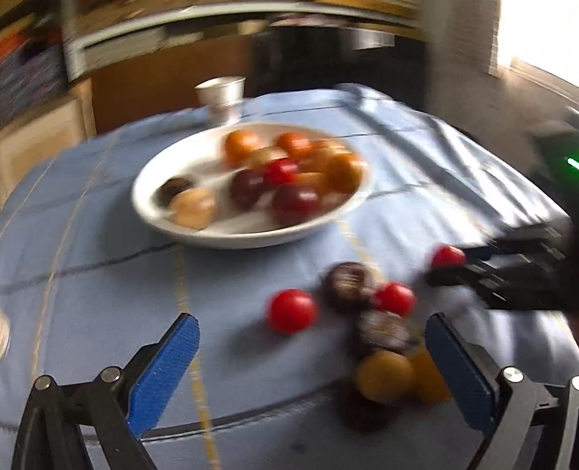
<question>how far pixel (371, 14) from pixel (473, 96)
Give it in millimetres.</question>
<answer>739 mm</answer>
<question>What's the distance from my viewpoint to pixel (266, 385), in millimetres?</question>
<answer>158 mm</answer>
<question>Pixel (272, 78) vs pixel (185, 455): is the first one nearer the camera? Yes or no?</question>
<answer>no</answer>
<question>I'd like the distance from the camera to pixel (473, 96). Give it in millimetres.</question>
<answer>1173 mm</answer>
